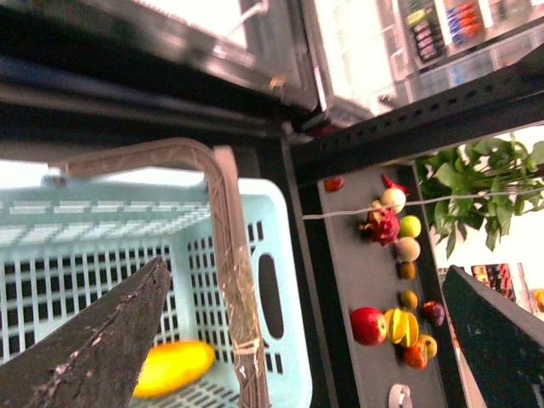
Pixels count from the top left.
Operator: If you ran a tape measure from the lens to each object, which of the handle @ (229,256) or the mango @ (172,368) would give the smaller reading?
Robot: the handle
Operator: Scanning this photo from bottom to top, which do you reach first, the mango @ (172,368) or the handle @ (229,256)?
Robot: the mango
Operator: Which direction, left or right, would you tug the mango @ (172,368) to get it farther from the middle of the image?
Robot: left
